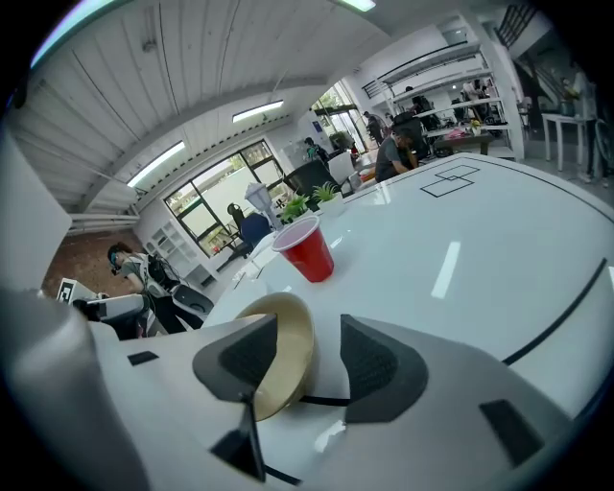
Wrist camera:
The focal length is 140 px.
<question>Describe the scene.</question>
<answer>A gripper reaches over a glossy white table holding a tan bowl, a red cup and some small green plants. Behind it is a bright workspace with several people, chairs, shelves and large windows. Long ceiling lights run overhead.</answer>
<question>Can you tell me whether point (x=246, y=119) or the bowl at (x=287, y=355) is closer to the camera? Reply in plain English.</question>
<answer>The bowl at (x=287, y=355), by the look of it.</answer>
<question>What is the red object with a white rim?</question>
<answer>A plastic cup.</answer>
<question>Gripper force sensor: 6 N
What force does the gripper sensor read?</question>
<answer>The gripper force sensor reads 6 N.</answer>
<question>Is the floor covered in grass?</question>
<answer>No, it isn't.</answer>
